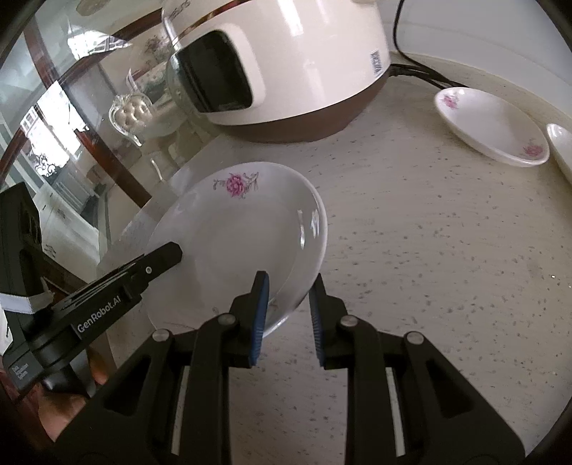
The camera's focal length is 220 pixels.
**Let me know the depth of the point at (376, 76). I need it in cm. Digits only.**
17.5

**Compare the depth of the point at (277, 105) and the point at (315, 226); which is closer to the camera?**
point at (315, 226)

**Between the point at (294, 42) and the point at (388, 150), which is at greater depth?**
point at (388, 150)

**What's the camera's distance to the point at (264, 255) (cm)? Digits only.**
15.0

